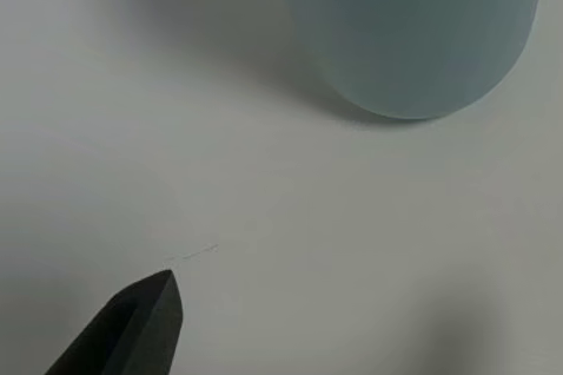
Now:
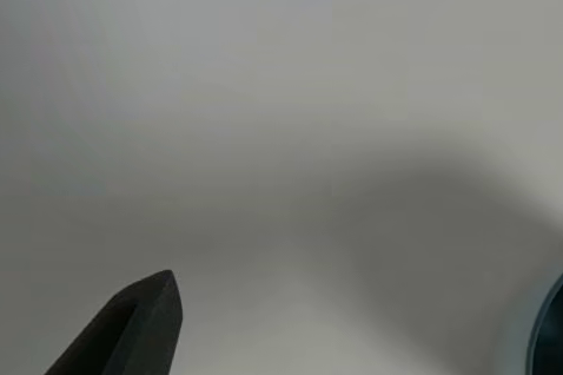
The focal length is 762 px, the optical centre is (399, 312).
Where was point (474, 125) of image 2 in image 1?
out of view
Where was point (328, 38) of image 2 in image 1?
out of view
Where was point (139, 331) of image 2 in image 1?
on the gripper
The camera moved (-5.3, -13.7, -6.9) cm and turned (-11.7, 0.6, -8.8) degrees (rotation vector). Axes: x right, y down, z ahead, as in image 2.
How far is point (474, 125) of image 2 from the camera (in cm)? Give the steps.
Same point in image 1: out of view, so can't triangulate
Depth ~ 28.3 cm
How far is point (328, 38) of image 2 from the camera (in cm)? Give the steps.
Same point in image 1: out of view, so can't triangulate
Depth ~ 28.5 cm
